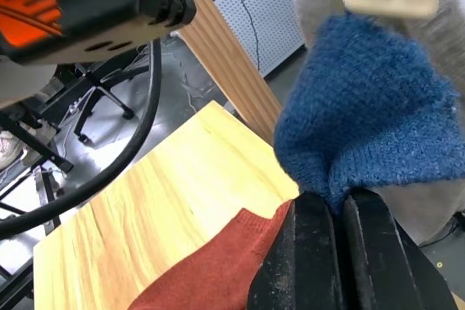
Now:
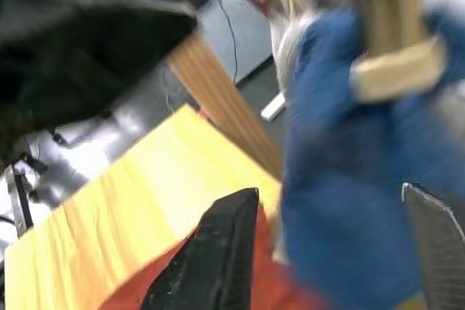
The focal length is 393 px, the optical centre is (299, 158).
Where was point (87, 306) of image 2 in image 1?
[115, 307]
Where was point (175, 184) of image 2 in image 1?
[203, 181]
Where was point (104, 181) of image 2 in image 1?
[131, 179]
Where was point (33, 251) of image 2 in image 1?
[61, 248]
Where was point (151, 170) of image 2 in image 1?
[178, 167]
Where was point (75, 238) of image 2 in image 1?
[102, 236]
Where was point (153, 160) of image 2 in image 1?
[180, 157]
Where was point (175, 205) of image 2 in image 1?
[204, 203]
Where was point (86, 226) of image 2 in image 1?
[113, 224]
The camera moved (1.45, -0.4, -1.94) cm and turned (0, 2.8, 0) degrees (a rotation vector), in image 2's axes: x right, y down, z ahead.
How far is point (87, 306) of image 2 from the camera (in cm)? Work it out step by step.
Match in image 1: (115, 307)
Lens distortion: small
With the camera's turn undone = (115, 307) rotated by (0, -2.8, 0) degrees = (91, 311)
Shift in y = 311 - 306 = 5 px, too small to triangulate
Depth ≈ 36.9 cm
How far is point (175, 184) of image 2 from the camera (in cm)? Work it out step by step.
Match in image 1: (203, 181)
Lens distortion: small
With the camera's turn undone = (203, 181) rotated by (0, -2.8, 0) degrees = (182, 181)
Shift in x = 182 - 175 = 7 px, too small to triangulate
Depth ≈ 44.0 cm
